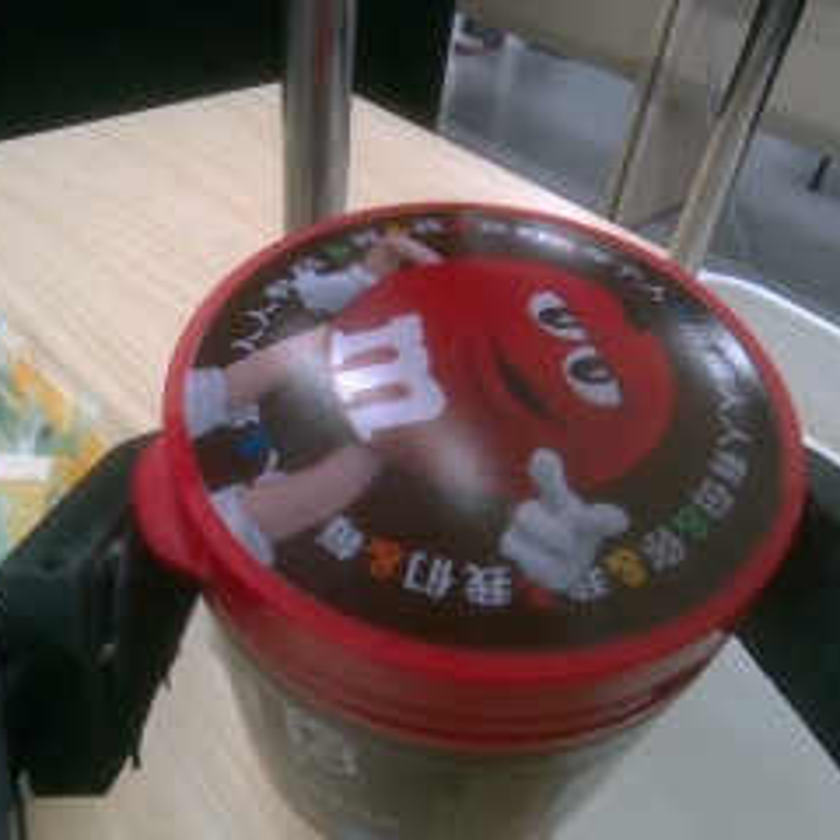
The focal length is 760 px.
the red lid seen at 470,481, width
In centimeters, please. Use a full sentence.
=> The physical width of the red lid seen at 470,481 comes out to 6.1 cm.
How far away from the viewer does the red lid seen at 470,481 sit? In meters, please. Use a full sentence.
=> The red lid seen at 470,481 lies at roughly 0.072 m from the camera.
